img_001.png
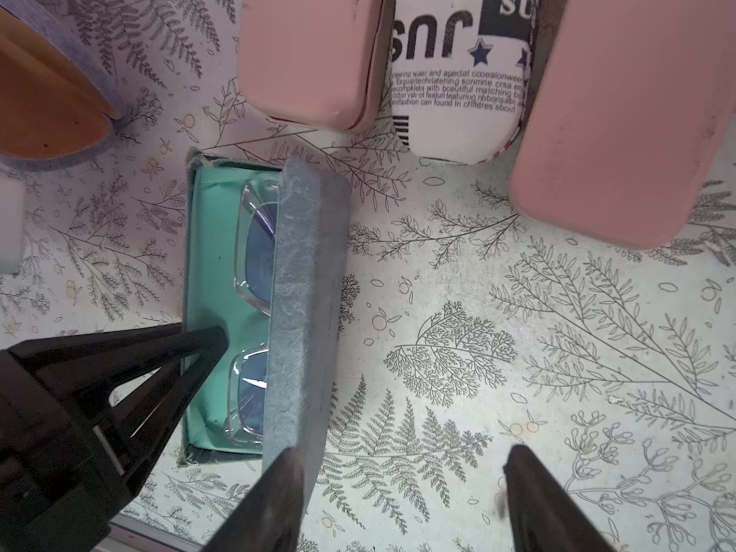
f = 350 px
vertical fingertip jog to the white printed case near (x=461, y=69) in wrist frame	9.4 centimeters up
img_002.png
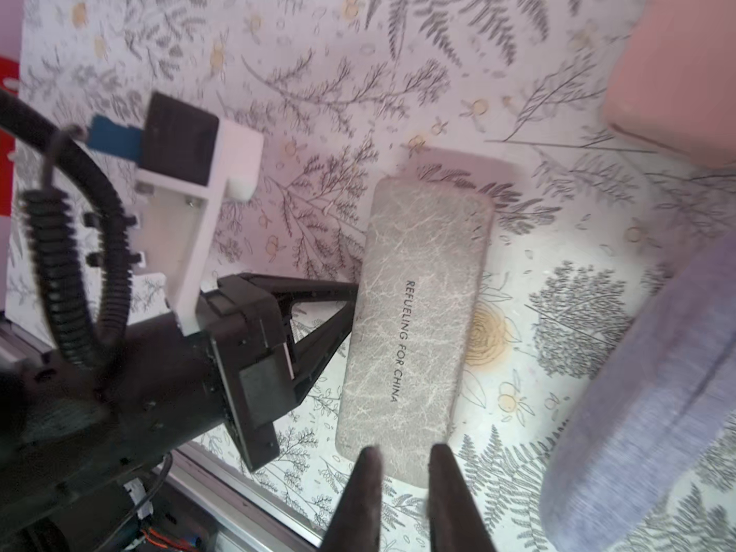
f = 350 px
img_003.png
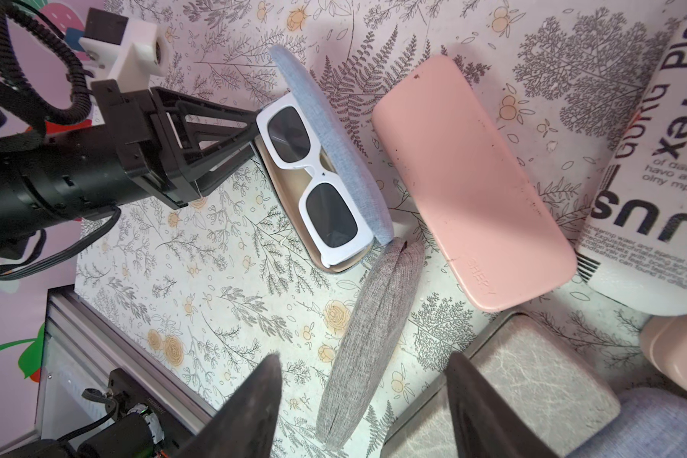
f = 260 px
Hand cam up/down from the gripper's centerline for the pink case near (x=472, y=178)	up
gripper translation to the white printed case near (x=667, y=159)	16.4 centimeters to the right; 5.6 centimeters up; 7.8 centimeters forward
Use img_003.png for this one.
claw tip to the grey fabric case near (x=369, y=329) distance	9.9 centimeters
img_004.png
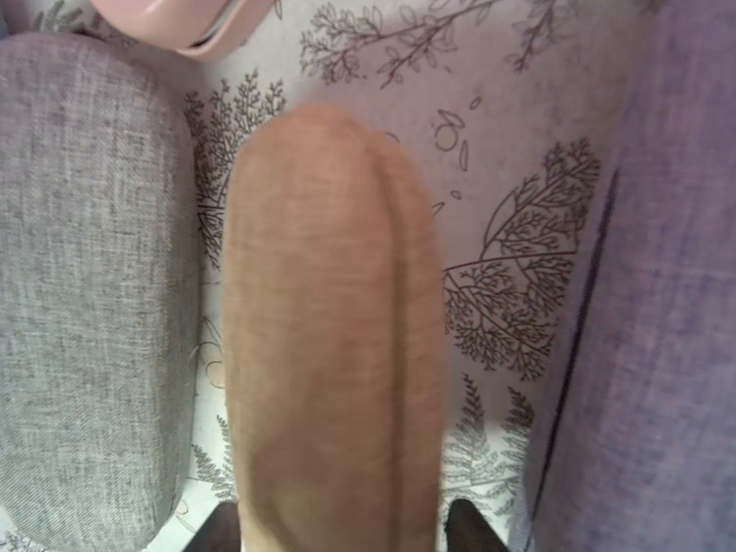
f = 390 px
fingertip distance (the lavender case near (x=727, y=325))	8.7 centimeters
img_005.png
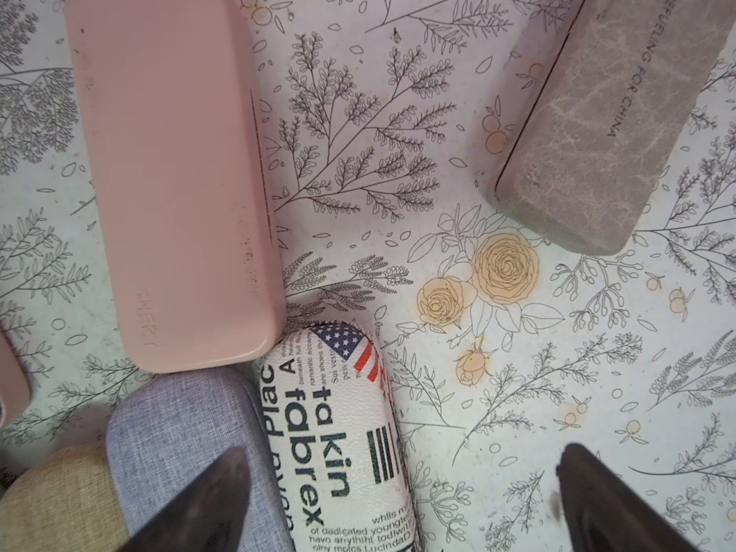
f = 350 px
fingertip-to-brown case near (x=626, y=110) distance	16.4 centimeters
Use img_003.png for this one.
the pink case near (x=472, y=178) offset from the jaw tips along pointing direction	10.8 centimeters
